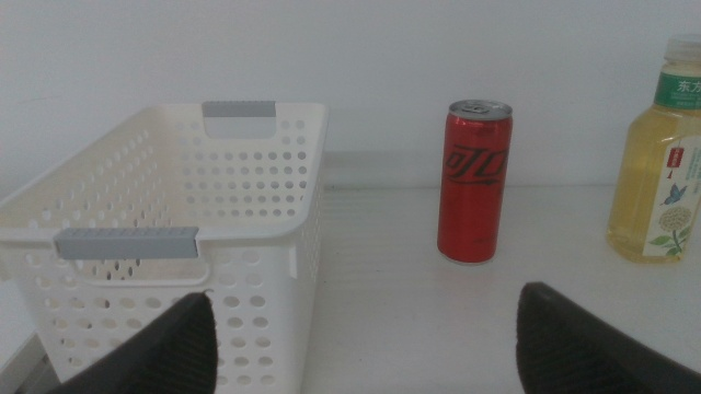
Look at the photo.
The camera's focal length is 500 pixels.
Would the bottle @ (658, 187) be on the right or left hand side of a person looking over the camera's shoulder?
=> right
Would panning the wrist camera slightly left bring the bottle @ (658, 187) nearer the image centre?
=> no
